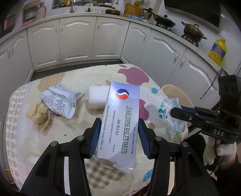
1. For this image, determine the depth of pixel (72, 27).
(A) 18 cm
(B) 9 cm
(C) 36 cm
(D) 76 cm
D
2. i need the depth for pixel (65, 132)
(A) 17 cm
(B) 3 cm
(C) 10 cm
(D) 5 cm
A
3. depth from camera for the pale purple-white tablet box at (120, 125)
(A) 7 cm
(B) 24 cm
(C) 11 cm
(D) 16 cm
C
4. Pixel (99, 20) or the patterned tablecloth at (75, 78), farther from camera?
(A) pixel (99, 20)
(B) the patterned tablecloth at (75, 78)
A
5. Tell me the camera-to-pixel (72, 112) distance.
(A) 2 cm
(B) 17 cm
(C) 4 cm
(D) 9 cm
B
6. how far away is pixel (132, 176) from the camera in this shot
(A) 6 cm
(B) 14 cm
B
